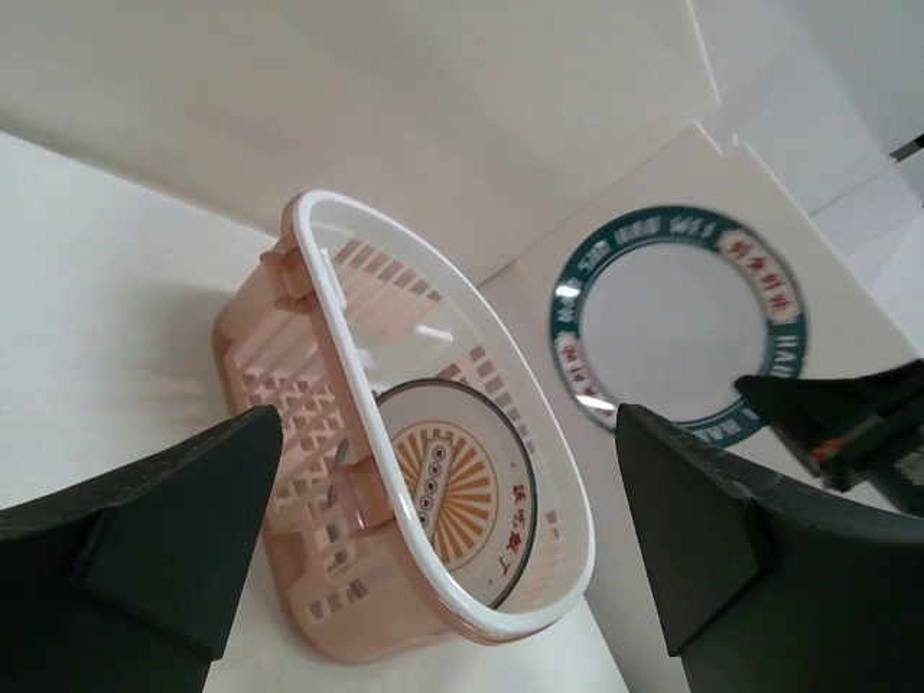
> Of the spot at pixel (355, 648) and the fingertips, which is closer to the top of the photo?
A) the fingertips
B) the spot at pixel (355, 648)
A
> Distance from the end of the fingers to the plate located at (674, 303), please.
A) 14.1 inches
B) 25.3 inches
A
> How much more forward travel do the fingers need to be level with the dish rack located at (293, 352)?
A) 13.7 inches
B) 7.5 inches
B
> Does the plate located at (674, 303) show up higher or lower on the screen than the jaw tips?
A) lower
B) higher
B
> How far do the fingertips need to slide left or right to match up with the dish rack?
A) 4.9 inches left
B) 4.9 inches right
A
